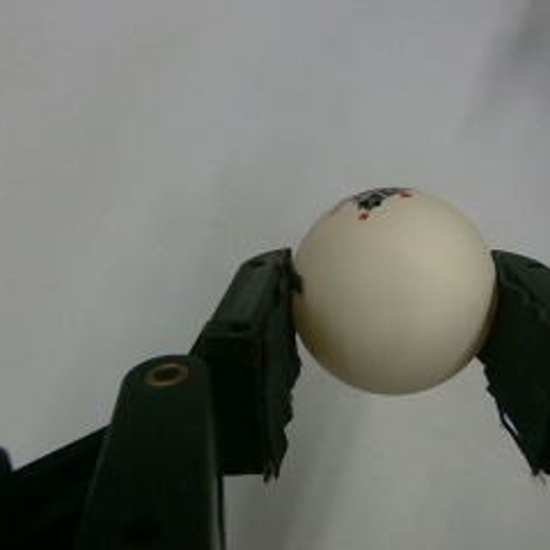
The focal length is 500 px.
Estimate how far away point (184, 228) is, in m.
0.229
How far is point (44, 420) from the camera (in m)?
0.199
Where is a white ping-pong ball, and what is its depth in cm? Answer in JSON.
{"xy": [393, 260], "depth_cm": 7.4}
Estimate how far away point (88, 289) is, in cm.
21.8
